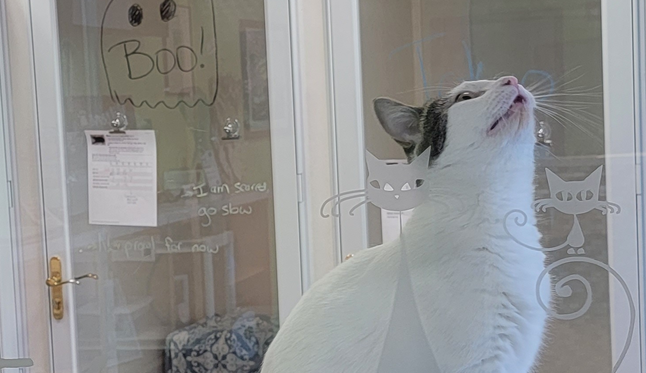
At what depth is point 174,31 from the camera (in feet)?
5.64

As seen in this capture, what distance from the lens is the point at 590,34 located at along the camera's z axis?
54.9 inches

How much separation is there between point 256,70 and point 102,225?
1.18 ft

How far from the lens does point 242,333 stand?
1589mm

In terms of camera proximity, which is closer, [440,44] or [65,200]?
[440,44]

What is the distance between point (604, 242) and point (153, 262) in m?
0.72

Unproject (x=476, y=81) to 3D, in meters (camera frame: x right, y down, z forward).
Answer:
(0.18, -0.12, 1.36)

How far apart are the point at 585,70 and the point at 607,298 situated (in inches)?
10.5

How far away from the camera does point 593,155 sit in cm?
134

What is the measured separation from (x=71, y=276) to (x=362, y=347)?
611 mm

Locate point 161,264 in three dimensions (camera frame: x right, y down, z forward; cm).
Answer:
(-25, 12, 176)

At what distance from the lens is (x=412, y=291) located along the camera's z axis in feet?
4.48

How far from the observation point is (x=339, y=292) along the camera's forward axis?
1436 millimetres

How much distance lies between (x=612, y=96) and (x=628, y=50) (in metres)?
0.07

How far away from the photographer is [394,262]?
138cm

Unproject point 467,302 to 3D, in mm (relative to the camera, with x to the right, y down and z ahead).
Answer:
(167, 137, 1351)

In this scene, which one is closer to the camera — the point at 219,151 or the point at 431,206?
the point at 431,206

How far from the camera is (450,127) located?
1.36 metres

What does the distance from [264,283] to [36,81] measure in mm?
484

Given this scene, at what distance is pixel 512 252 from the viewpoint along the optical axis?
1.34 metres
